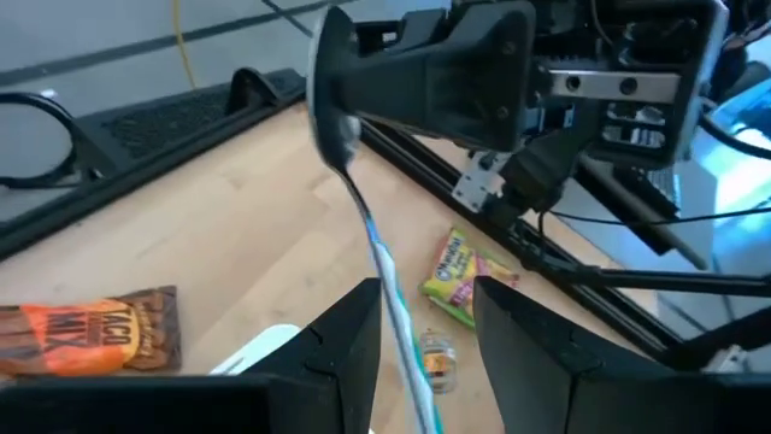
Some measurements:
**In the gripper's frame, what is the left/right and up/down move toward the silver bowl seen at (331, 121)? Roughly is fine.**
Left: 3 cm and up: 4 cm.

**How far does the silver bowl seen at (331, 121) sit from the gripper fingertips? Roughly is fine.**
About 7 cm.

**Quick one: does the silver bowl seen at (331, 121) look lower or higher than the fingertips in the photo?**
Higher.

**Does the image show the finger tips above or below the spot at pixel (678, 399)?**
Above.

